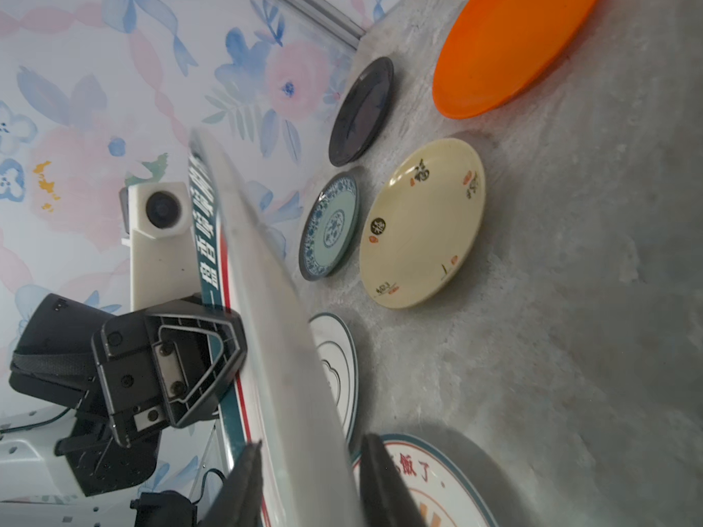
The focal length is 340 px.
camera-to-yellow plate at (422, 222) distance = 13.6 inches.
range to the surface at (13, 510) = 11.5 inches.
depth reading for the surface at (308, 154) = 27.7 inches.
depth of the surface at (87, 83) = 19.9 inches.
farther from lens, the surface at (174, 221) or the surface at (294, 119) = The surface at (294, 119).
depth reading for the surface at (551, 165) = 10.0 inches.
